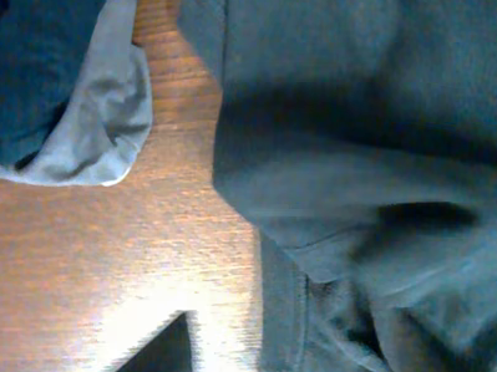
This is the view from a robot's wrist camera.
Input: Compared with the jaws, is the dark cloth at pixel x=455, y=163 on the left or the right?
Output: right
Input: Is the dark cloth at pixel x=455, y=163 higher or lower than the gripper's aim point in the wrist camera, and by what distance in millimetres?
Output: 4 millimetres up
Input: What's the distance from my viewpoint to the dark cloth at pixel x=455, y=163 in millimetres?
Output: 175 millimetres
